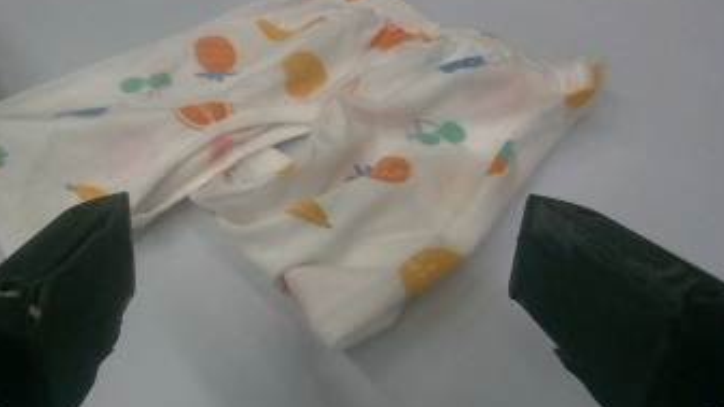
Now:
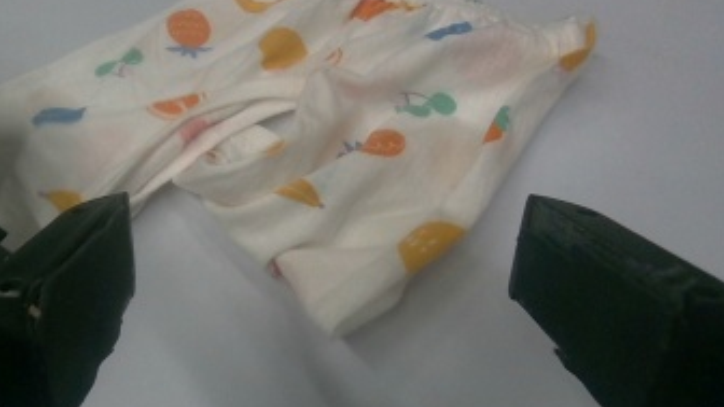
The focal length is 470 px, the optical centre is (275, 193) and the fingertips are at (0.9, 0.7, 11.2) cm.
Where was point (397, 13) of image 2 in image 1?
[414, 44]
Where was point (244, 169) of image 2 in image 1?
[258, 188]
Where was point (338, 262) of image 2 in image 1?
[343, 281]
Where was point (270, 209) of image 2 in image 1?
[280, 228]
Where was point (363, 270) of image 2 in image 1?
[365, 289]
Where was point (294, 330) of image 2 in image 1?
[298, 343]
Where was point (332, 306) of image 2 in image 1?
[335, 322]
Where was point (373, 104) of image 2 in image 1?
[386, 130]
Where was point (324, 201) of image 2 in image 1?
[331, 222]
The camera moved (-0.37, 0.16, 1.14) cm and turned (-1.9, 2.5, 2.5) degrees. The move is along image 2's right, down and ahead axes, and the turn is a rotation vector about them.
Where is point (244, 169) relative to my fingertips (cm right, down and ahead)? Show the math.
Match in image 1: (258, 188)
Lens distortion: small
With the camera's turn undone = (258, 188) rotated by (1.9, -2.5, -2.5) degrees = (237, 174)
Disparity in x = 237 − 244 = -7 px, too small to triangulate
Depth ≈ 20.0 cm
Right of the camera = (x − centre x) × depth ÷ focal length = (244 − 275) × 20.0 ÷ 470 = -1.3 cm
Down from the camera = (y − centre y) × depth ÷ focal length = (169 − 193) × 20.0 ÷ 470 = -1.0 cm
Offset = (right, down, depth) − fingertips = (-1.3, -1.0, 20.0) − (0.9, 0.7, 11.2) = (-2.2, -1.7, 8.8) cm
Between the fingers? no
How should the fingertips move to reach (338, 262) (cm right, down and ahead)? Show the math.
Match in image 1: (343, 281)
Lens distortion: small
With the camera's turn undone = (343, 281) rotated by (1.9, -2.5, -2.5) degrees = (325, 262)
Disparity in x = 325 − 338 = -13 px
Pixels from centre = 325 − 275 = 50 px
Depth = (focal length × move right − pixels from centre × move ahead) ÷ disparity = (470 × (-0.37) − 50 × 1.14) ÷ (-13) = (-173.9 − 57) ÷ (-13) = -230.9 ÷ (-13) = 17.8 cm
Right of the camera = (x − centre x) × depth ÷ focal length = (338 − 275) × 17.8 ÷ 470 = 2.4 cm
Down from the camera = (y − centre y) × depth ÷ focal length = (262 − 193) × 17.8 ÷ 470 = 2.6 cm
Offset = (right, down, depth) − fingertips = (2.4, 2.6, 17.8) − (0.9, 0.7, 11.2) = (1.5, 1.9, 6.6) cm
Between the fingers? no
